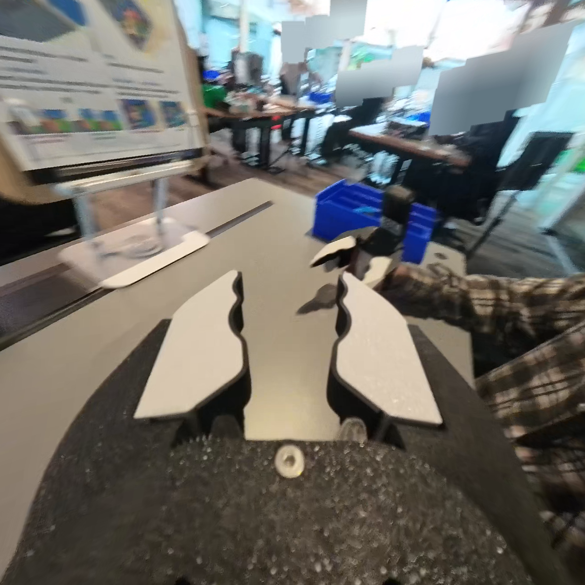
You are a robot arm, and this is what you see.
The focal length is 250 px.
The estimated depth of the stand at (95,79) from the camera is 12.4 inches.
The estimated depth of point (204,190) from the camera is 99.6 inches.
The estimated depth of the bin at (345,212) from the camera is 23.1 inches.
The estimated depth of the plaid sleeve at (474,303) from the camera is 18.4 inches.
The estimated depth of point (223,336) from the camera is 3.3 inches.
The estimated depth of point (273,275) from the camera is 20.0 inches.
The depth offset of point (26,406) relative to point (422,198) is -67.4 inches.
